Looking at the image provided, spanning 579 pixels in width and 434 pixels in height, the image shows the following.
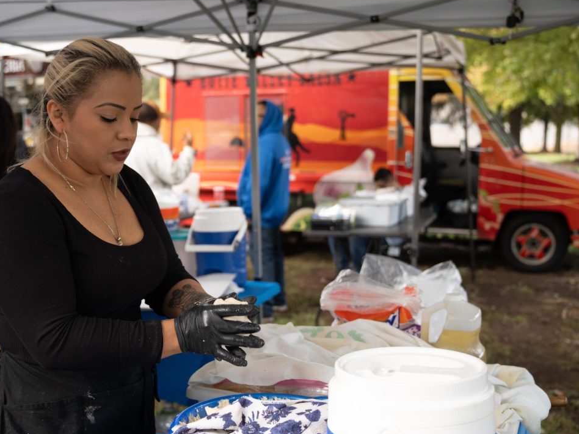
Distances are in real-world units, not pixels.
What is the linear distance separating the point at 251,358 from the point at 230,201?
25.5 feet

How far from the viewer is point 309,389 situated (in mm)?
1817

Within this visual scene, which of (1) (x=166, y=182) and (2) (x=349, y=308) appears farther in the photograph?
(1) (x=166, y=182)

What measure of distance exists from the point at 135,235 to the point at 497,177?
24.6 ft

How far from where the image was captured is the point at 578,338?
20.4ft

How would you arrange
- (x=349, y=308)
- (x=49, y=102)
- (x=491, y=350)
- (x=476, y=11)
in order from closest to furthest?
(x=49, y=102) → (x=349, y=308) → (x=476, y=11) → (x=491, y=350)

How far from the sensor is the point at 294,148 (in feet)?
30.6

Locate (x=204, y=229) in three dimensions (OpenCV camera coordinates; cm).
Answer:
(-42, 6, 337)

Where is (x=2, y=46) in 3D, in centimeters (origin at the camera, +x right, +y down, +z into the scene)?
(-266, -158, 628)

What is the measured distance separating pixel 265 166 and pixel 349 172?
2.69 metres

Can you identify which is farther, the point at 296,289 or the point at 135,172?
the point at 296,289

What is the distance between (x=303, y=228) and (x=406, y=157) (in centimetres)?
165

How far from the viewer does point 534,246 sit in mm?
8854

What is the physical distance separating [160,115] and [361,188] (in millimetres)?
2874

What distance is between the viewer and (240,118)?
9.49 metres

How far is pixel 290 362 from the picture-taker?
187cm

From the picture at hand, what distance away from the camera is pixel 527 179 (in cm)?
854

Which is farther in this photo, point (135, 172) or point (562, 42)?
point (562, 42)

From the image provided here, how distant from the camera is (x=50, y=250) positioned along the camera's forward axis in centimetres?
144

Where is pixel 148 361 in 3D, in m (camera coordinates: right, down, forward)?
(-0.30, 0.31, 1.46)

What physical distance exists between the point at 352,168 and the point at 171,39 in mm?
3279

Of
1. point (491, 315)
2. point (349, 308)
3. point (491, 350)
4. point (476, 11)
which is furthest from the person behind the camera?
point (491, 315)

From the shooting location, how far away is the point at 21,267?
140 centimetres
